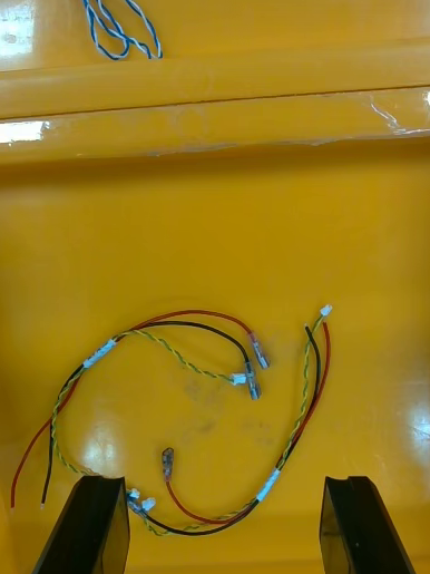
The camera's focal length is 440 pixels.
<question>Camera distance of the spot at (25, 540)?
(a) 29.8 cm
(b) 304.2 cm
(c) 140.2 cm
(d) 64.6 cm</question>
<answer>(a) 29.8 cm</answer>
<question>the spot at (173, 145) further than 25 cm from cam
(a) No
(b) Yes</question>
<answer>(a) No</answer>
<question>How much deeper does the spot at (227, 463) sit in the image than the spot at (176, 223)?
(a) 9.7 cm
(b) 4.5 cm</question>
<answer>(b) 4.5 cm</answer>
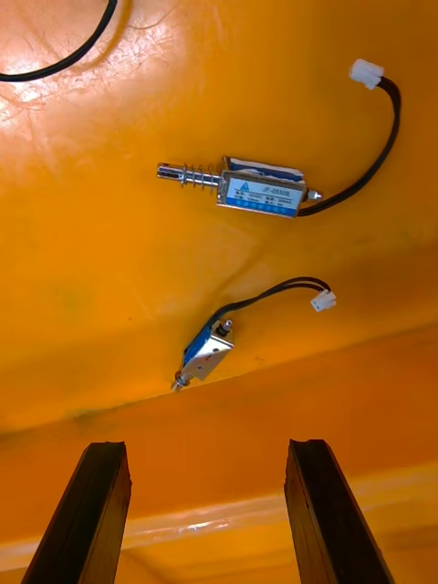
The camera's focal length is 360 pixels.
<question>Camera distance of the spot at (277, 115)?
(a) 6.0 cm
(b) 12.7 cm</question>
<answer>(b) 12.7 cm</answer>
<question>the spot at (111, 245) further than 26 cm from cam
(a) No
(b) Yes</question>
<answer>(a) No</answer>
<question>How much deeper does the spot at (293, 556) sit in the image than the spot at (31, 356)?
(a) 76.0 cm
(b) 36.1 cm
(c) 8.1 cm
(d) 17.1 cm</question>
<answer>(d) 17.1 cm</answer>
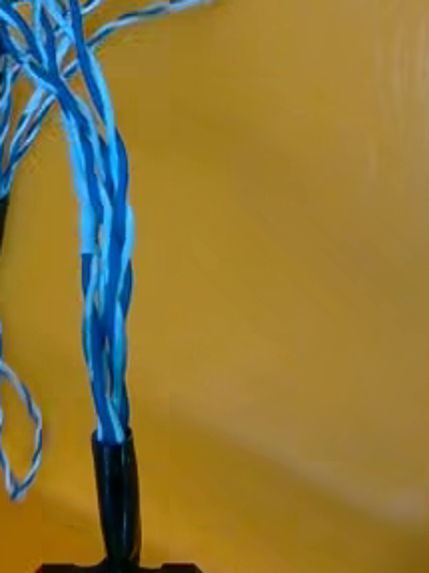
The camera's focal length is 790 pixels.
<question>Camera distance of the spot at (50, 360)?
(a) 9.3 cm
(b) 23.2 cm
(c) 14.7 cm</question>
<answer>(b) 23.2 cm</answer>
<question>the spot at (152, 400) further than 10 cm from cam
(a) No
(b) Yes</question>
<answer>(b) Yes</answer>
